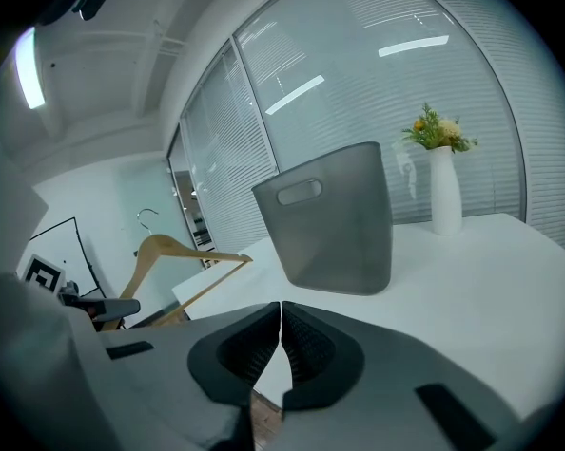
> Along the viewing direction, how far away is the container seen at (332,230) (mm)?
211 millimeters
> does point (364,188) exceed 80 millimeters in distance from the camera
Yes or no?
yes
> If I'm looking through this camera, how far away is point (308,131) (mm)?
586 millimeters
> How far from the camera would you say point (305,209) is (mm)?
224 millimeters
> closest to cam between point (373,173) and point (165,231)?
point (373,173)
